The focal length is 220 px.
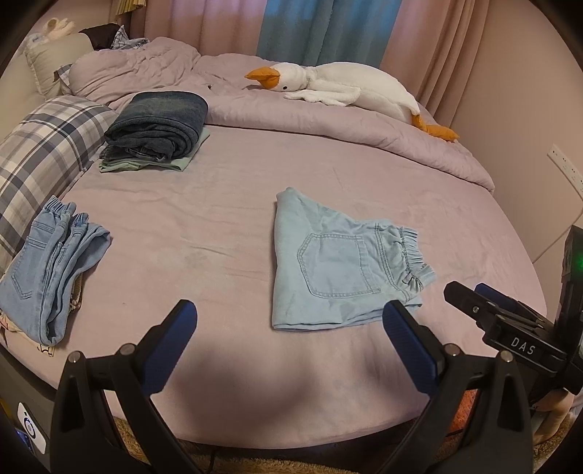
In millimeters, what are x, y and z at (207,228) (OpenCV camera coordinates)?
(-132, -14, 330)

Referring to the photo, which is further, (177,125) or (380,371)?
(177,125)

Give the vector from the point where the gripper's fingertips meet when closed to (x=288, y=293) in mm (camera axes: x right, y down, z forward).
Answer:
(-4, 32, 133)

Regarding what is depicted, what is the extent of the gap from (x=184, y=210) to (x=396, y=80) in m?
0.97

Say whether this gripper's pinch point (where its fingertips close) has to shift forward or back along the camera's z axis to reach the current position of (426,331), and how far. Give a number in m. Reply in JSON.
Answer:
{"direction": "back", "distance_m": 0.051}

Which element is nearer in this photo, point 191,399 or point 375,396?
point 191,399

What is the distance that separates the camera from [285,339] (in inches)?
9.69

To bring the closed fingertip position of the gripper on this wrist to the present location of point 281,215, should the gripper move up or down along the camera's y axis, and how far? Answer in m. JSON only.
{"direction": "up", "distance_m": 0.067}

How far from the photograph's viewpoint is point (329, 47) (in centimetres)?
98.4

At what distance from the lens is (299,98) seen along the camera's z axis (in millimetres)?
635

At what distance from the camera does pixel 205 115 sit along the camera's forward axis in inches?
18.77

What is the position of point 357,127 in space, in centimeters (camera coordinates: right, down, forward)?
(19.9, -33.8, 60.7)

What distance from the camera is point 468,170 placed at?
70.8 centimetres

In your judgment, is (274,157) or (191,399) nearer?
(191,399)

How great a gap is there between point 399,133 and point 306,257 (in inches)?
24.38

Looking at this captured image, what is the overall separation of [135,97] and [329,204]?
0.56 metres

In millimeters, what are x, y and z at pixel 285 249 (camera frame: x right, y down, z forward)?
(-9, 16, 290)

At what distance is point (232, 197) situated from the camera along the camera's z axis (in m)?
0.39

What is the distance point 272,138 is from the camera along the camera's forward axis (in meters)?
0.56

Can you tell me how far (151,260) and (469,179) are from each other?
1.11 m

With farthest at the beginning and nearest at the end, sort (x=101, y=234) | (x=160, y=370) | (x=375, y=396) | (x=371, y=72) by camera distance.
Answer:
(x=371, y=72)
(x=101, y=234)
(x=375, y=396)
(x=160, y=370)

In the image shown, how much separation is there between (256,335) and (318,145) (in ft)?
1.69

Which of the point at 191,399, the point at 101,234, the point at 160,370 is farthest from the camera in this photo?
the point at 101,234

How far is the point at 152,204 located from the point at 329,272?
1.044ft

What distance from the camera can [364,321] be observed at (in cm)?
27.7

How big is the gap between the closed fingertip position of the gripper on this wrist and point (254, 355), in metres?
0.14

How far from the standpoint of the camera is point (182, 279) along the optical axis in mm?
268
